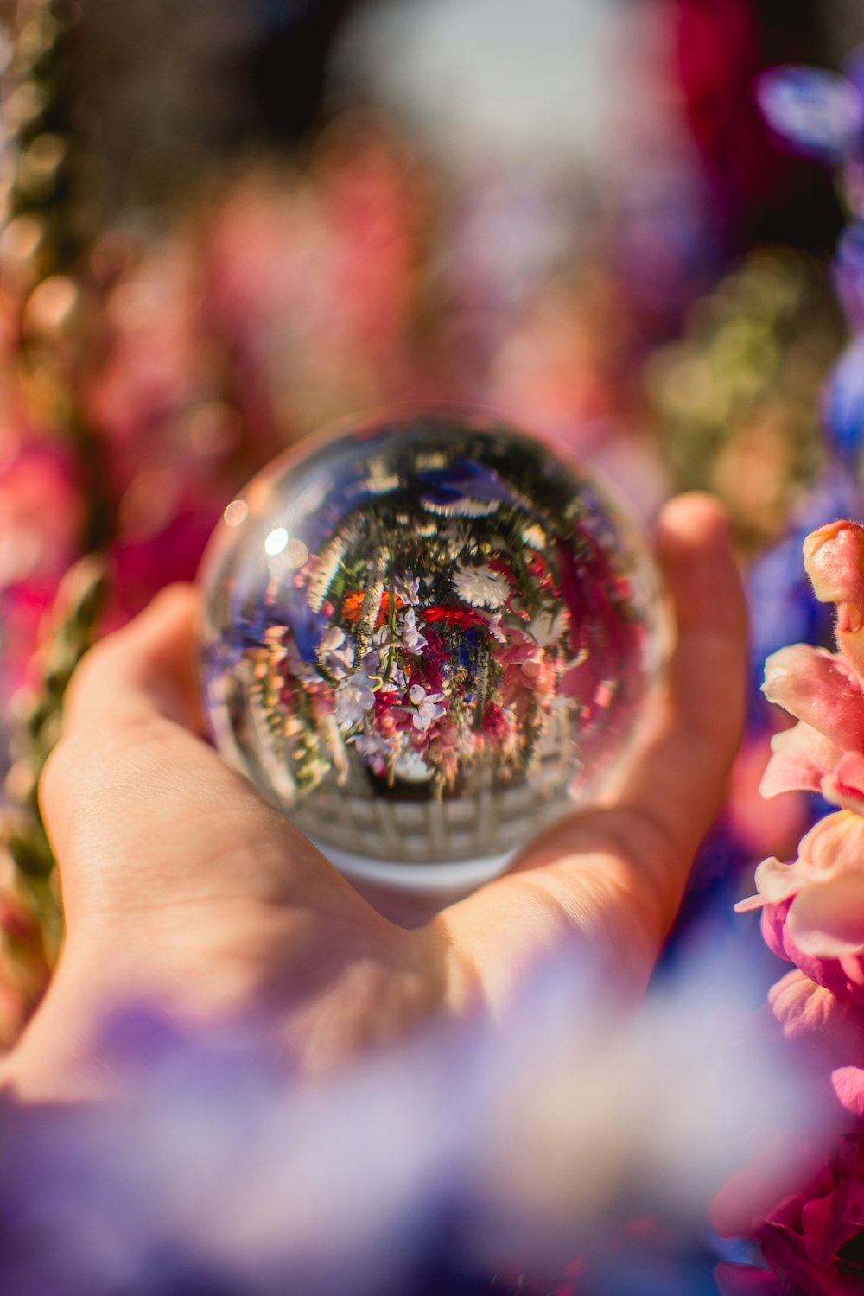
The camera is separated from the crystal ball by 219 mm.
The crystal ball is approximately 80 mm in width.
